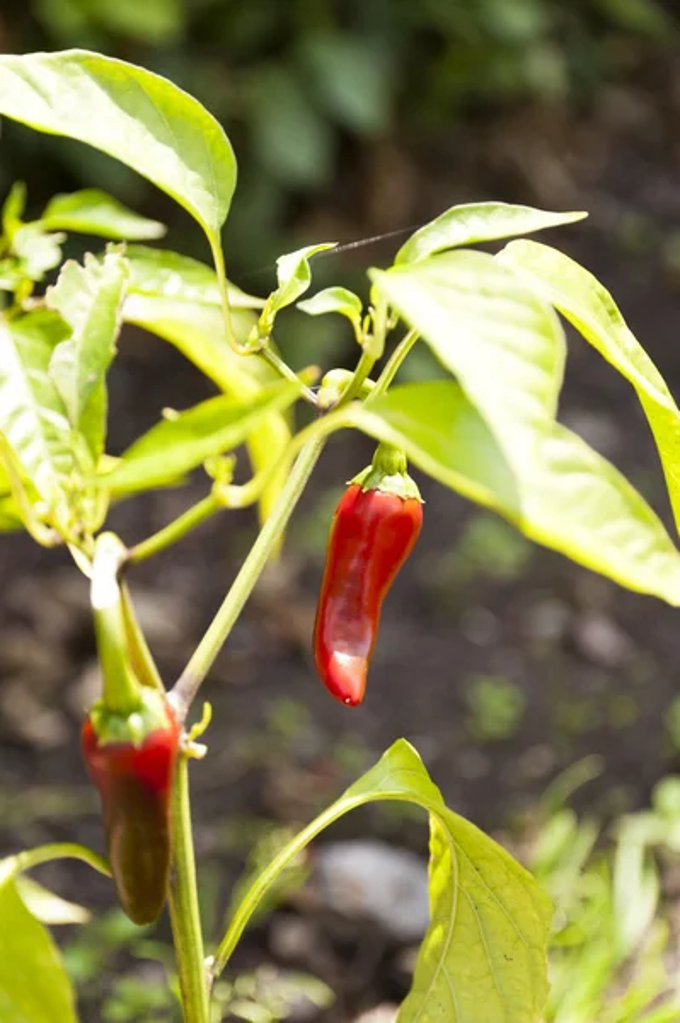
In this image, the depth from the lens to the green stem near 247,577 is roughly 47.7 cm.
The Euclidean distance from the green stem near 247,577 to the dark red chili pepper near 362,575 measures 4.7 cm.
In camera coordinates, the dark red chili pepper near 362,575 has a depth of 51.5 cm.
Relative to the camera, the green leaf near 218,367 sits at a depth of 57.8 cm.
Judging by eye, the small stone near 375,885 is 97.8 cm from the camera.
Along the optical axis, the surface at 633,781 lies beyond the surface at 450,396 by 68.3 cm.
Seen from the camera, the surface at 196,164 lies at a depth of 48.2 cm.
